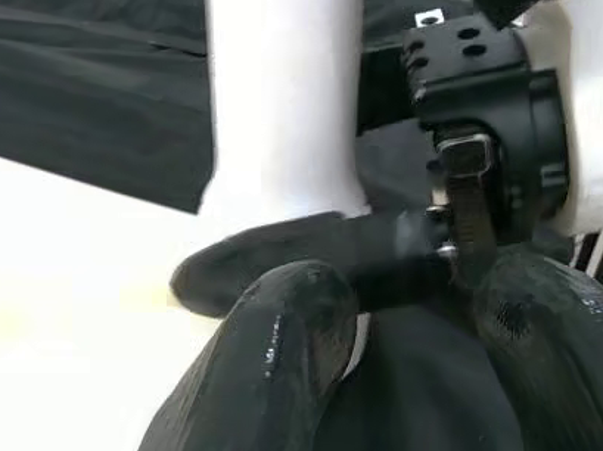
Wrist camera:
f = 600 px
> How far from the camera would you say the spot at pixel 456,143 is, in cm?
13.2 centimeters
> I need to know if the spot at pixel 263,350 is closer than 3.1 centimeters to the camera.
no
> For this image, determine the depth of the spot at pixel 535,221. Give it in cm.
14.1 centimeters
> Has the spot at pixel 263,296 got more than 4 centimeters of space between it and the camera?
yes
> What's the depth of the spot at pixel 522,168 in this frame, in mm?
131 millimeters
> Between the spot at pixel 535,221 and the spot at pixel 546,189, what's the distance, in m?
0.010 meters
